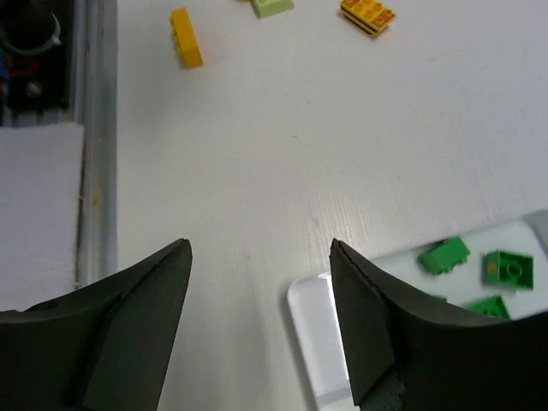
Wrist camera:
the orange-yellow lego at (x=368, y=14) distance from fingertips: 376 mm.
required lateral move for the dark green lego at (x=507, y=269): Right.
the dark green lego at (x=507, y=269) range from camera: 304 mm.
